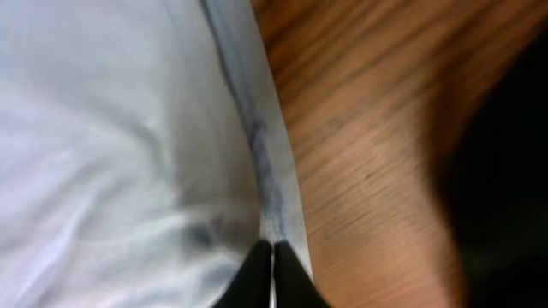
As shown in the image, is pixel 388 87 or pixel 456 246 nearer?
pixel 388 87

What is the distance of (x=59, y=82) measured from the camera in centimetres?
8.3

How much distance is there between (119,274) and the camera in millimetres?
123

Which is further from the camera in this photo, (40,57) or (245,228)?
(245,228)

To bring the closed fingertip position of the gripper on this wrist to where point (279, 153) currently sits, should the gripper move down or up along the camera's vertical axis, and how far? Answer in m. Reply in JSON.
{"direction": "up", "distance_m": 0.035}

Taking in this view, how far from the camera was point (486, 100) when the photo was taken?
87mm

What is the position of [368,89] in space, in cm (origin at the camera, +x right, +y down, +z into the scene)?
(3.0, -2.0, 8.6)

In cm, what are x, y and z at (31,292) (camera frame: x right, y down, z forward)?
(-10.9, 6.3, 12.5)

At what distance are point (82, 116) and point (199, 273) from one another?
80mm

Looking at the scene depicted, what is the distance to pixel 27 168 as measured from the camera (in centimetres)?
9.7

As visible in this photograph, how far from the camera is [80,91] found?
0.278 feet

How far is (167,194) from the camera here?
0.342 feet

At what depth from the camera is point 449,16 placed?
76 millimetres

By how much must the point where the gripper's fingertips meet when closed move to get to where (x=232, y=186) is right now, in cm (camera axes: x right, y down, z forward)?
(-1.4, -2.2, 0.9)

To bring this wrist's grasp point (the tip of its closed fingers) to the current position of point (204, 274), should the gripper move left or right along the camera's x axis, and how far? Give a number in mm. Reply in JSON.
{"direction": "left", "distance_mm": 30}

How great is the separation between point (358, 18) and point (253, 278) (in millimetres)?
73

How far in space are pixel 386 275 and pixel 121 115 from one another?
5.22 inches

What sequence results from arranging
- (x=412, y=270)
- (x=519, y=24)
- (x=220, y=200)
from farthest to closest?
(x=412, y=270), (x=220, y=200), (x=519, y=24)

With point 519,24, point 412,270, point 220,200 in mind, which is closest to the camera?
point 519,24

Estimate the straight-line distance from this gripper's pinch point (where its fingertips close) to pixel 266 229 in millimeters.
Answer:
19

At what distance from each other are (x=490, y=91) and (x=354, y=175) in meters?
0.050

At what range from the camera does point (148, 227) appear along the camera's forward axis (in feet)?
0.364

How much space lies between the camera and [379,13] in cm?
7.5

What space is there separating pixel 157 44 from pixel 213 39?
0.053 ft

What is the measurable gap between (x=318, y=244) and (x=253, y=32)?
90 millimetres

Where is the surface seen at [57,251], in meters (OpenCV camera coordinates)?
(-0.089, 0.041, 0.115)

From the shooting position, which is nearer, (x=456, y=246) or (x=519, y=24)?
(x=519, y=24)
